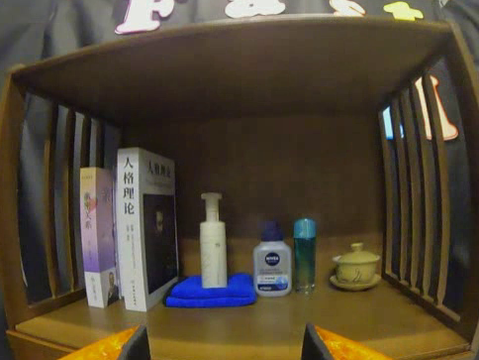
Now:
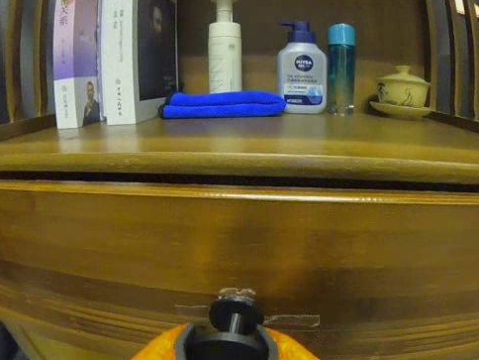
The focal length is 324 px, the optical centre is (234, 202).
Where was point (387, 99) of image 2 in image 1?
[342, 277]
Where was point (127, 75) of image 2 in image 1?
[139, 277]
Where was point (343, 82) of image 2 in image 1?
[306, 267]
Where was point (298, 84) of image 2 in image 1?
[268, 276]
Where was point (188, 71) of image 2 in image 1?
[186, 251]
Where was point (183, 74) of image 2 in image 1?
[182, 255]
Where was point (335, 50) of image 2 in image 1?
[299, 242]
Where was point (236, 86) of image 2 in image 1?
[221, 277]
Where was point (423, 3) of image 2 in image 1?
[381, 165]
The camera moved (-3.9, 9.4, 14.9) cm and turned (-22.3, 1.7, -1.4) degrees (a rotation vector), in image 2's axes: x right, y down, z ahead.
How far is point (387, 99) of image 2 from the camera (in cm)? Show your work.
Match in image 1: (342, 277)
Lens distortion: too large to triangulate
Estimated depth ≈ 36.6 cm
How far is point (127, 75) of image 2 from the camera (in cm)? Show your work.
Match in image 1: (139, 277)
Lens distortion: too large to triangulate
Estimated depth ≈ 30.4 cm
